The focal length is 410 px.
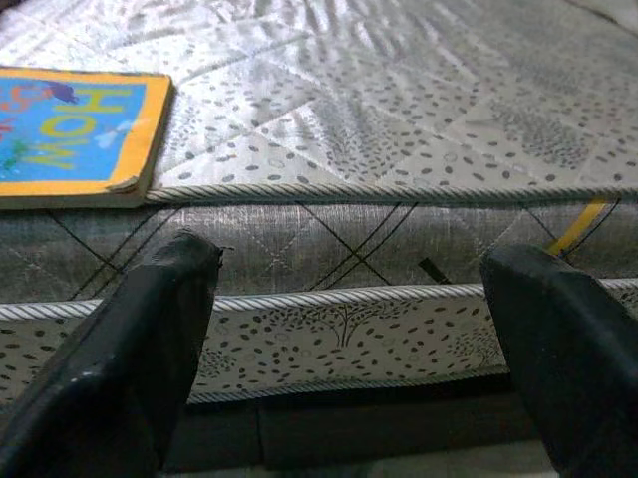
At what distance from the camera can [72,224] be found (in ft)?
0.725

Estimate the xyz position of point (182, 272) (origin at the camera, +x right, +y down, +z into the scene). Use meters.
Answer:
(-0.025, 0.006, 0.073)

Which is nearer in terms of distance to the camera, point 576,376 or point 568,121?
point 576,376

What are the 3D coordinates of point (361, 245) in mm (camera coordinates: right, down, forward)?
(26, 5, 252)

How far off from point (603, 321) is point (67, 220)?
241mm

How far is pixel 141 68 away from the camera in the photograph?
13.89 inches

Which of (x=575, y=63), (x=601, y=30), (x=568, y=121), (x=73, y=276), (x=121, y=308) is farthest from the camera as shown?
(x=601, y=30)

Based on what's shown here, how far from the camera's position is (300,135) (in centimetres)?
29.2

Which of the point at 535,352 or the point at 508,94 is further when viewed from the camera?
the point at 508,94

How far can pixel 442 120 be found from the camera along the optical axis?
0.327 m

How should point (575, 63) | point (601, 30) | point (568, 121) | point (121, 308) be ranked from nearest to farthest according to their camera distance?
point (121, 308), point (568, 121), point (575, 63), point (601, 30)

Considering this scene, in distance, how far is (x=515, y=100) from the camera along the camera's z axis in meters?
0.370

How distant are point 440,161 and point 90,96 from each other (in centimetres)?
25.7

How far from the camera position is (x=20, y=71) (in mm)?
312

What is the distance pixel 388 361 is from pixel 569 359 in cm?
28.0

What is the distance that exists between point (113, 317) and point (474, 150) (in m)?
0.288

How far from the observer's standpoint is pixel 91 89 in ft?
0.995

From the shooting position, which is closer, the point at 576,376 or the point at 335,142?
the point at 576,376

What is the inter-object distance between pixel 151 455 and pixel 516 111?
0.377 metres

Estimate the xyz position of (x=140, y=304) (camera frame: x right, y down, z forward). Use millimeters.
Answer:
(-28, 11, 64)

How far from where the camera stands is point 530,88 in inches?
15.50

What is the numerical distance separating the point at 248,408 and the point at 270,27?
40.1 centimetres

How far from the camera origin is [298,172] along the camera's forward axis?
26.2 cm
